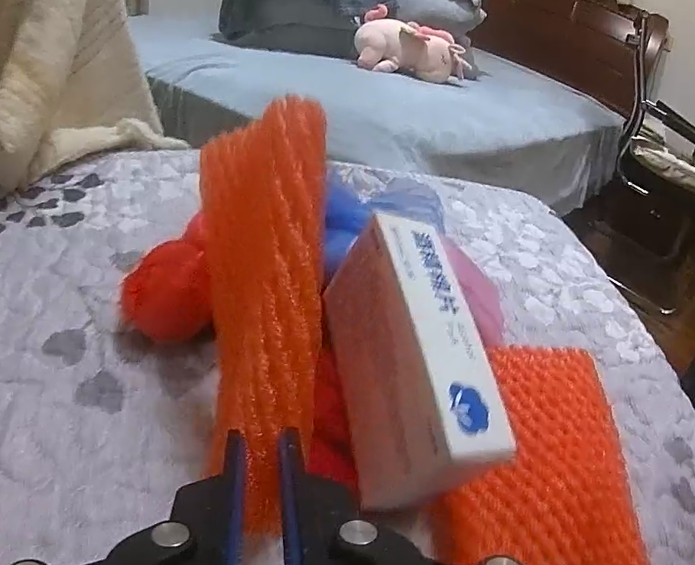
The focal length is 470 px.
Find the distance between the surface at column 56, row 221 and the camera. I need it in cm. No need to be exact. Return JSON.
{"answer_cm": 28}
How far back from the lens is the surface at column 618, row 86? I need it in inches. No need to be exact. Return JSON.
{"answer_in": 74}
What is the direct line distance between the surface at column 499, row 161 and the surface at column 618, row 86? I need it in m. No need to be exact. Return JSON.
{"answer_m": 1.63}
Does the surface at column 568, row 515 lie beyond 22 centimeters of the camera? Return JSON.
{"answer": false}
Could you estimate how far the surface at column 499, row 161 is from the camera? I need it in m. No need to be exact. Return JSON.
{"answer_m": 0.90}
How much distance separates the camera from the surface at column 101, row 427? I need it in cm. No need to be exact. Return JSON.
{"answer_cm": 17}
